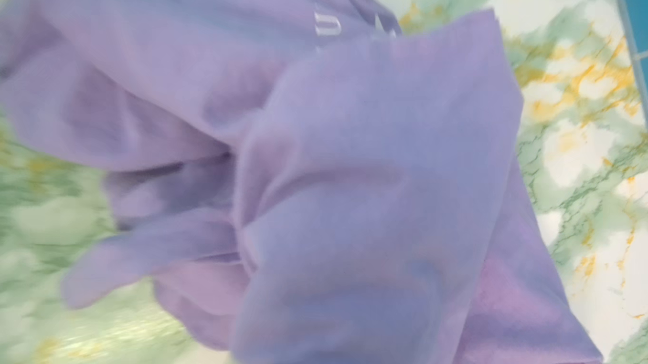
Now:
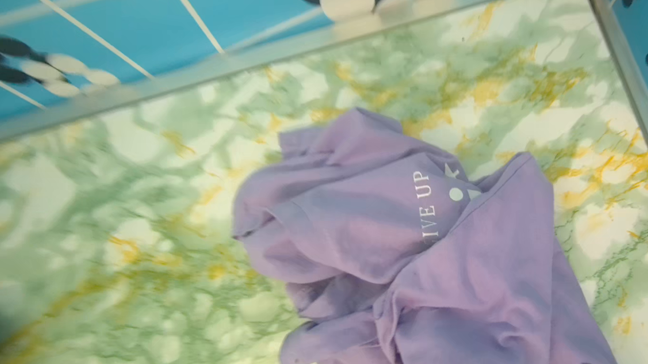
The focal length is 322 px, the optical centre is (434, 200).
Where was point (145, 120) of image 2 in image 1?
out of view
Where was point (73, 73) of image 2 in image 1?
out of view
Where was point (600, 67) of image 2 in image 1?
out of view
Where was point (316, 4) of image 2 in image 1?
out of view
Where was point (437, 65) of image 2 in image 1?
out of view
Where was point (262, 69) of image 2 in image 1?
out of view
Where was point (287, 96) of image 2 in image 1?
out of view
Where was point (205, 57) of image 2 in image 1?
out of view
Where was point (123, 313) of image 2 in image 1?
out of view
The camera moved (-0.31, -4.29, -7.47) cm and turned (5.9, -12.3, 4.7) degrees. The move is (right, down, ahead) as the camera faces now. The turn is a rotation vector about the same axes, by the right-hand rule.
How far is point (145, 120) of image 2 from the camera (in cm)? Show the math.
Same point in image 1: out of view, so can't triangulate
Estimated depth ≈ 31.4 cm
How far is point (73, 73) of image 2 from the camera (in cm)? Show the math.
Same point in image 1: out of view, so can't triangulate
Estimated depth ≈ 32.4 cm
